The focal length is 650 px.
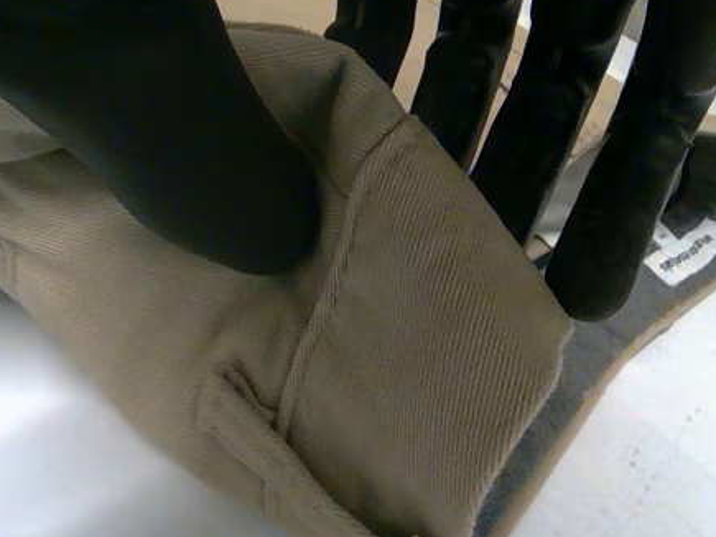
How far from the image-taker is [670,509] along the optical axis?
0.167m

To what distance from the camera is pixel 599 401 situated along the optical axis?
19.4 cm

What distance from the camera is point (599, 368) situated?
203 mm

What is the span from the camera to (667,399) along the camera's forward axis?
0.205m

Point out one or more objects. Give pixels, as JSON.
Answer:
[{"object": "small white label", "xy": [685, 254]}, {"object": "shorts", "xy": [409, 389]}]

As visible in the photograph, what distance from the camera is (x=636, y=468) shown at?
17.6 cm

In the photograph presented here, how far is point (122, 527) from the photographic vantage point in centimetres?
12.6

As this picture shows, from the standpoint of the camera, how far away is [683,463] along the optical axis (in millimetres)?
183

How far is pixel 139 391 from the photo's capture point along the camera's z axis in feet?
0.461
